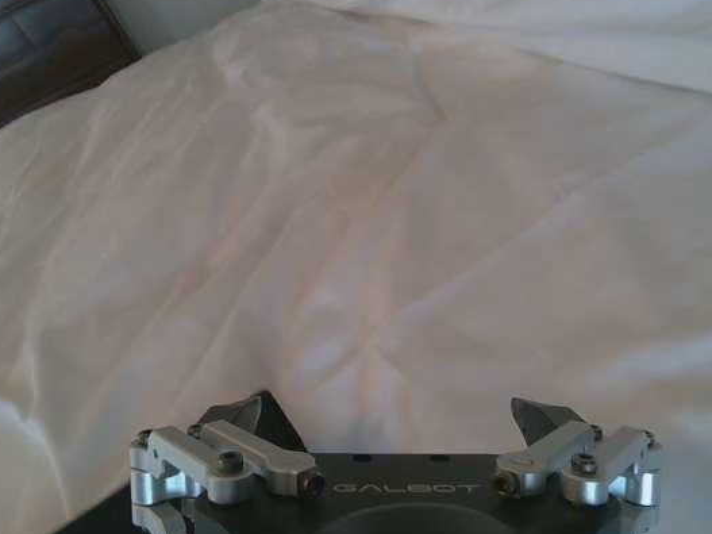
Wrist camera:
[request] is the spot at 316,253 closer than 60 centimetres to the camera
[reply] Yes.
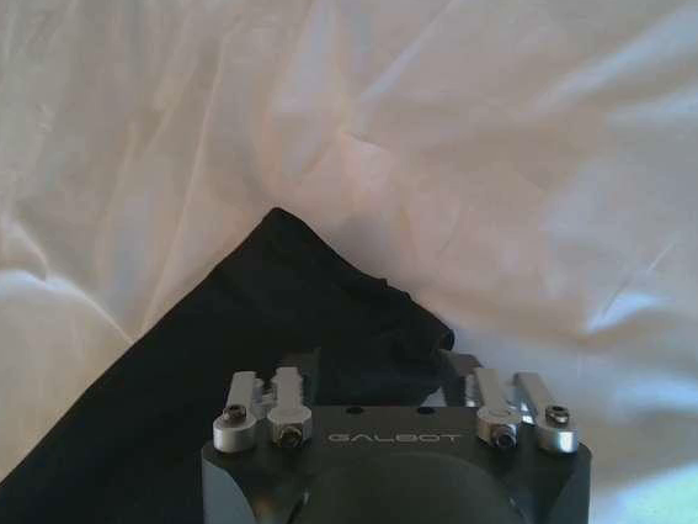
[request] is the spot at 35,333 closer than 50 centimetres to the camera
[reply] Yes.
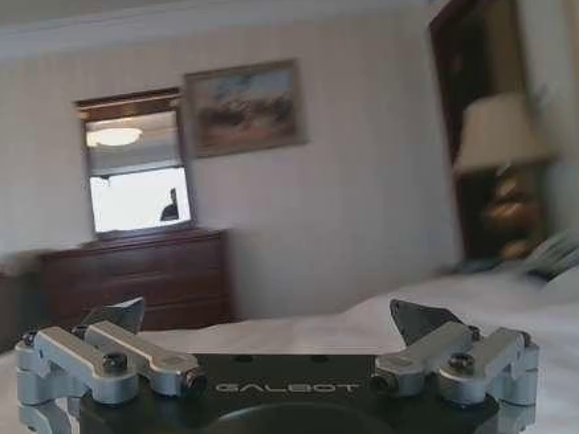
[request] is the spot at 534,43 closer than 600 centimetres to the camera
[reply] Yes.
